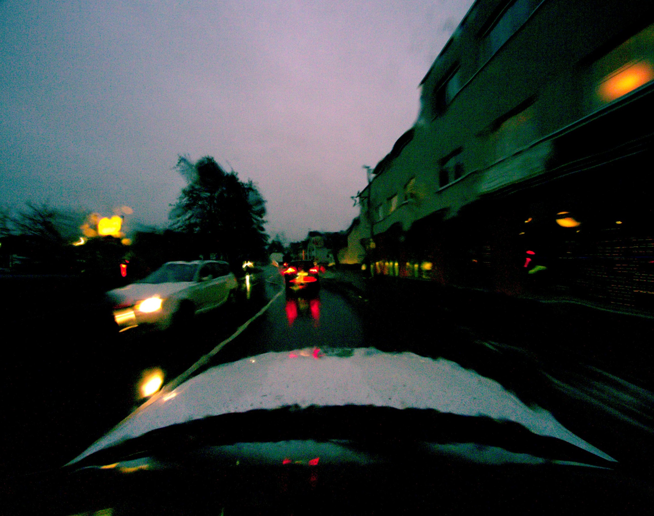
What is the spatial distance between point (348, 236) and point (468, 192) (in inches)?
1008

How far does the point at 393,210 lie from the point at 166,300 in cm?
1559

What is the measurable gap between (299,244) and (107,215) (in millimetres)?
20789

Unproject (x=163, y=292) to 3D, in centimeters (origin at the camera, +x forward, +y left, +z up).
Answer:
(500, 344, -72)

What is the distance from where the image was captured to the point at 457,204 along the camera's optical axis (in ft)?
33.1

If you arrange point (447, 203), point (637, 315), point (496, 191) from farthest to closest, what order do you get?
point (447, 203), point (496, 191), point (637, 315)

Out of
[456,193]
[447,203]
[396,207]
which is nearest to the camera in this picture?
[456,193]

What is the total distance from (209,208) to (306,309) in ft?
96.6

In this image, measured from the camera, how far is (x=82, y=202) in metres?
17.4

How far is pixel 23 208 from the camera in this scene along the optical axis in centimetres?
1614

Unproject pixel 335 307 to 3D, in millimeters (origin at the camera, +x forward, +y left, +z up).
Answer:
(7652, -117, -1566)

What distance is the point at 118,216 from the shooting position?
22.2m

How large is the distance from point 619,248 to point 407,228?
9456mm

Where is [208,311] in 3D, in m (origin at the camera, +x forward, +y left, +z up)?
(6.40, 3.21, -1.41)

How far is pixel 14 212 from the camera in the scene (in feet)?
51.2

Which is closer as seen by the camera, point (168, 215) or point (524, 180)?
point (524, 180)

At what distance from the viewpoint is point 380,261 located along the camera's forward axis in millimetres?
20108

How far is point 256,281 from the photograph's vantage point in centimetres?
1906

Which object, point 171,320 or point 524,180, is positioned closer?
point 171,320

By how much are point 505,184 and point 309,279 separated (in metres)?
8.89

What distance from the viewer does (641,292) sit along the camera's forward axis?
4.69m

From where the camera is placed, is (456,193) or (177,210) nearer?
(456,193)

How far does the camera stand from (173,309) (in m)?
4.91
